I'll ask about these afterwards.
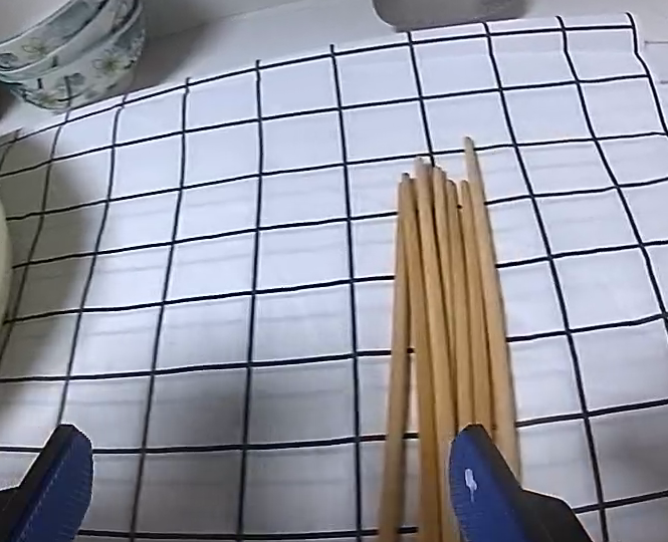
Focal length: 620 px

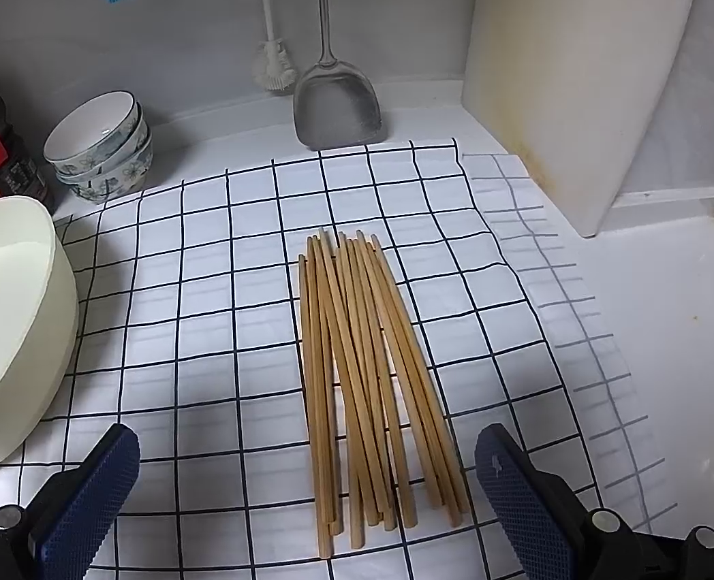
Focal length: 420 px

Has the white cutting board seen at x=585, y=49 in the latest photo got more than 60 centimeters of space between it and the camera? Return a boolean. false
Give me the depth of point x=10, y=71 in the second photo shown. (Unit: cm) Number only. 31.1
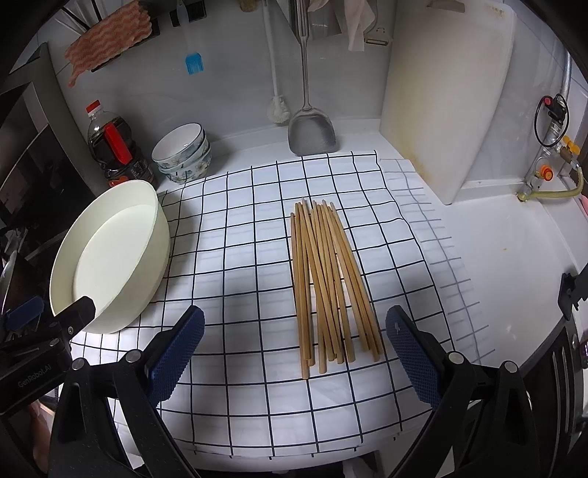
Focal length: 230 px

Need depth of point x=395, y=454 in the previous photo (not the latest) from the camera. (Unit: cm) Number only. 25.4
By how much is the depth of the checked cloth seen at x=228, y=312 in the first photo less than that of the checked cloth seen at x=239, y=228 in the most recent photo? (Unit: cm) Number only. 5.5
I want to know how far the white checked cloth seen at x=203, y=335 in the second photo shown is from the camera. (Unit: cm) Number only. 30.8
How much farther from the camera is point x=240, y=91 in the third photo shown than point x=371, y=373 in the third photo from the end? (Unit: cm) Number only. 10.9
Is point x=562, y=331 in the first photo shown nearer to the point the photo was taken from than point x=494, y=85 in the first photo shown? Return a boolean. true
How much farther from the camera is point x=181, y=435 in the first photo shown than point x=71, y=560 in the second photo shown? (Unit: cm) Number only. 19.8
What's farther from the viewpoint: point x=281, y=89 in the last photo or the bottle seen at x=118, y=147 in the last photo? point x=281, y=89 in the last photo
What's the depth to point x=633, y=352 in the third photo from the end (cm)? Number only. 24.2
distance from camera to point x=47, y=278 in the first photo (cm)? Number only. 32.2
